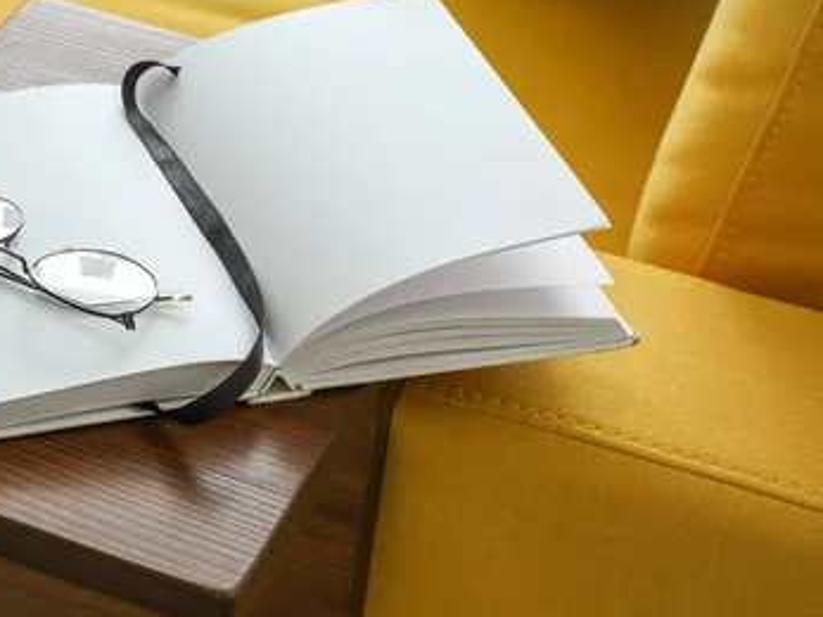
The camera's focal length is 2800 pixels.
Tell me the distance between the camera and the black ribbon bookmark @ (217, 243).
Seen from the camera, the black ribbon bookmark @ (217, 243) lies at a depth of 1.27 metres.
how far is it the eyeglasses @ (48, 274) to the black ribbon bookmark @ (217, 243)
The Euclidean distance from the eyeglasses @ (48, 274) to the black ribbon bookmark @ (217, 243) measures 0.09 metres.
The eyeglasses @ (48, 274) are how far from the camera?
The eyeglasses @ (48, 274) lie at roughly 1.23 metres from the camera.
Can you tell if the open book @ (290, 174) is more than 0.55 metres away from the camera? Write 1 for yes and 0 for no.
1
